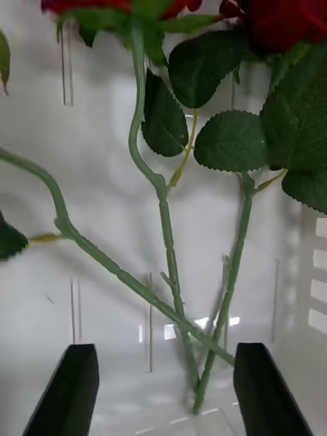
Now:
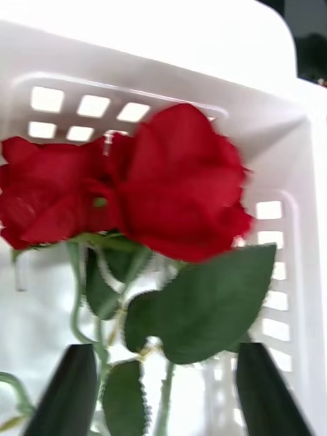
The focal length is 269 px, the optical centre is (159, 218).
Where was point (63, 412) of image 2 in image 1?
on the gripper
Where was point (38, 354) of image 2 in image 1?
[78, 184]
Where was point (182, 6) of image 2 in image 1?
out of view
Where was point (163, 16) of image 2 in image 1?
out of view
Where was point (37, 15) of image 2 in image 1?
out of view
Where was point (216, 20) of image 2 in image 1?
out of view
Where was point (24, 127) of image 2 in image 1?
out of view
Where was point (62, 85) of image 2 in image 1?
out of view
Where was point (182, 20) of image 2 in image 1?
out of view
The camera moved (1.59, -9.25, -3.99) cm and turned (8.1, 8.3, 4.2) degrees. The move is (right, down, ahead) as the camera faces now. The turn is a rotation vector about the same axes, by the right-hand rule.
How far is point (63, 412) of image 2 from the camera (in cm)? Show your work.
In image 1: it moves with the camera, so can't triangulate
Depth ≈ 8.1 cm
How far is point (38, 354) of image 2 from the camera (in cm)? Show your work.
In image 1: (78, 184)
Lens distortion: small
With the camera's turn undone = (78, 184) rotated by (-8.1, -8.3, -4.2) degrees = (33, 229)
Disparity in y = 229 - 354 = -125 px
Pixels from centre = 229 - 218 = 11 px
Depth = (focal length * move down - pixels from centre * move ahead) / disparity = (269 * (-9.25) - 11 * (-3.99)) / (-125) = (-2488.25 - (-43.89)) / (-125) = -2444.36 / (-125) = 19.6 cm
